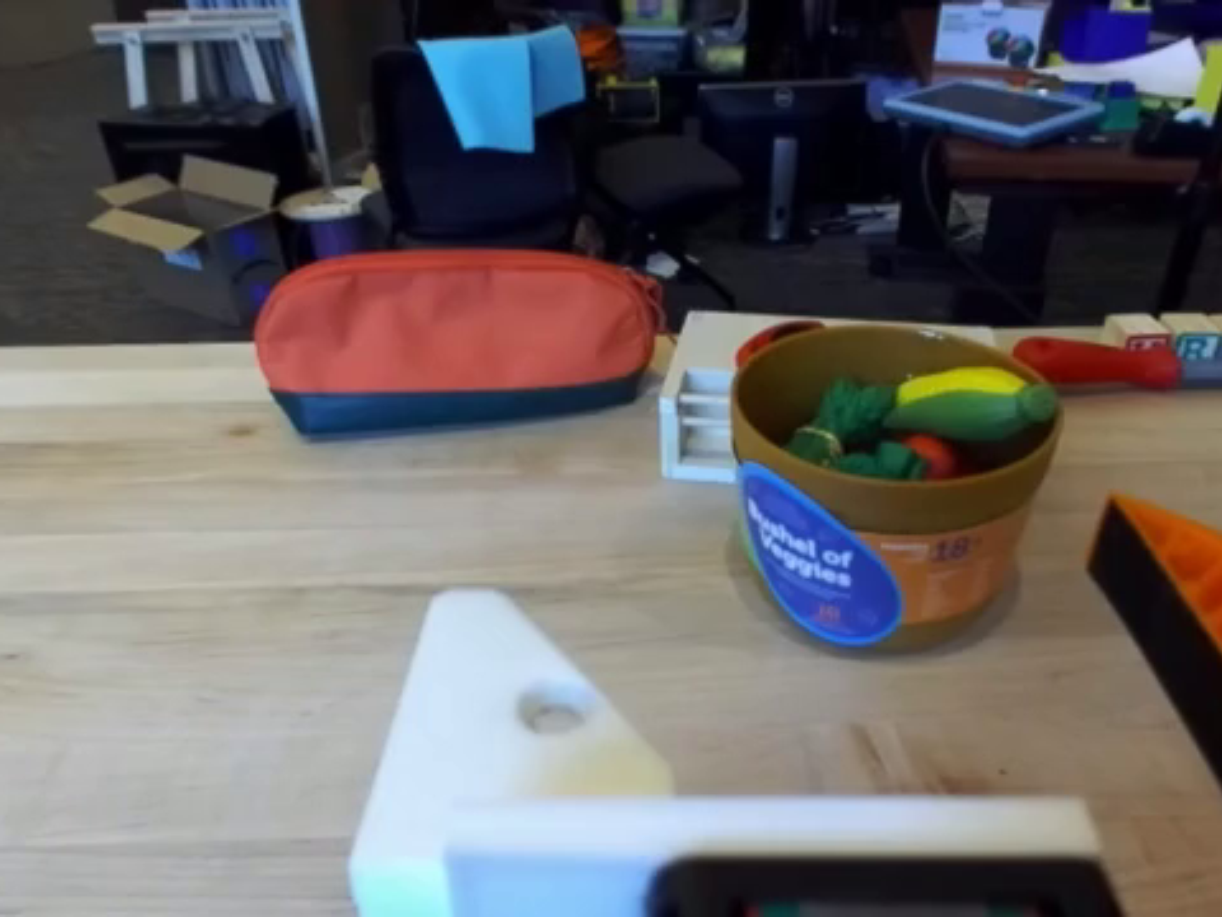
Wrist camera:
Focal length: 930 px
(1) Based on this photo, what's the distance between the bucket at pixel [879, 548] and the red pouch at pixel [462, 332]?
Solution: 30.3 cm
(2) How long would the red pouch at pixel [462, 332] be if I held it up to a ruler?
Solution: 24.2 cm
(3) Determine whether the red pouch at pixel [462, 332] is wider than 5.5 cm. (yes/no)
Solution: yes
